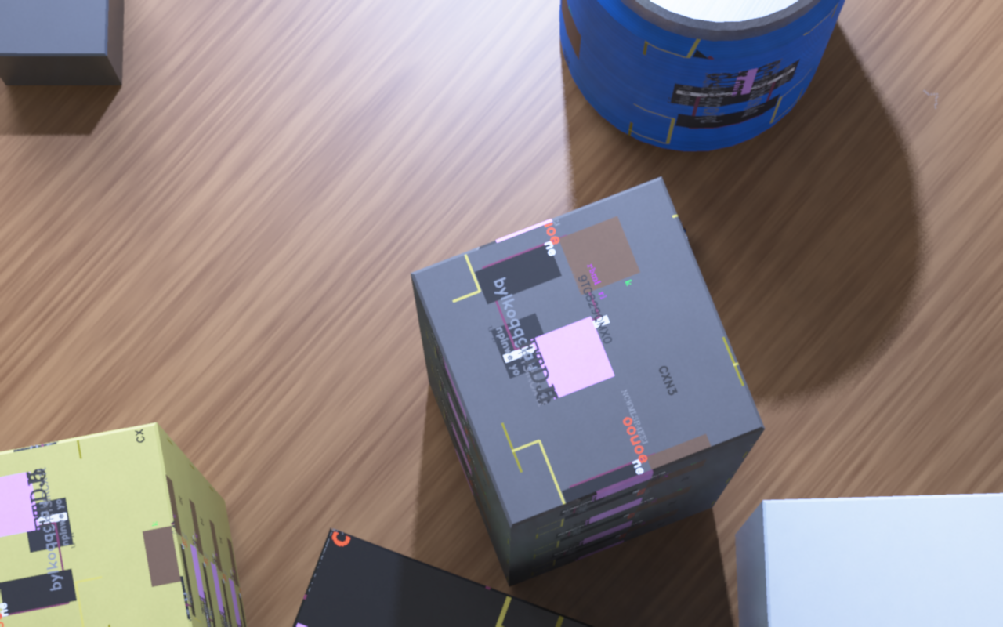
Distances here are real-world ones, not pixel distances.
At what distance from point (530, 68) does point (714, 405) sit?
0.24 metres

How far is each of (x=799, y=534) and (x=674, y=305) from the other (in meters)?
0.11

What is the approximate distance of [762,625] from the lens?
32.69 inches

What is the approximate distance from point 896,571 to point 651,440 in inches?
4.60

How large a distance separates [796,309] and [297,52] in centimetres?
18.2

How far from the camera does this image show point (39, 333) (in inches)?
36.46

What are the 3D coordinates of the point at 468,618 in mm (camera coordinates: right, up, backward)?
(-9, -88, -834)

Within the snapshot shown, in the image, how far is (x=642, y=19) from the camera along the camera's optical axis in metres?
0.82

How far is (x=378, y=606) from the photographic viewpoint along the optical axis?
2.737 ft

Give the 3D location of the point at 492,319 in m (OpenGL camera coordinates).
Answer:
(-0.002, -0.002, -0.737)

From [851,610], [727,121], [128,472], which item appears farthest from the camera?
[727,121]

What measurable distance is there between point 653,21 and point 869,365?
0.552ft

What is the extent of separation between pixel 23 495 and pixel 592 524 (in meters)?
0.17

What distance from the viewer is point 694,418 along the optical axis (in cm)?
73.2

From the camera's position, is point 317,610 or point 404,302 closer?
point 317,610

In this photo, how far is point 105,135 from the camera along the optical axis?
0.94 meters

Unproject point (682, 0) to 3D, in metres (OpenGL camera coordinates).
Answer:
(0.050, 0.087, -0.800)

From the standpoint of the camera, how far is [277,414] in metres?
0.92

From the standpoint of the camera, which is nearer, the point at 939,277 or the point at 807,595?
the point at 807,595

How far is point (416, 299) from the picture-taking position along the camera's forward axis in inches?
30.16

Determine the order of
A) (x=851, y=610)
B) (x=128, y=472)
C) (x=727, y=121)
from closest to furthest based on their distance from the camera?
(x=128, y=472) → (x=851, y=610) → (x=727, y=121)

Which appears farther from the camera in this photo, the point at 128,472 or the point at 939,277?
the point at 939,277

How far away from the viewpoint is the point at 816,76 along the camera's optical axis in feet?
3.09
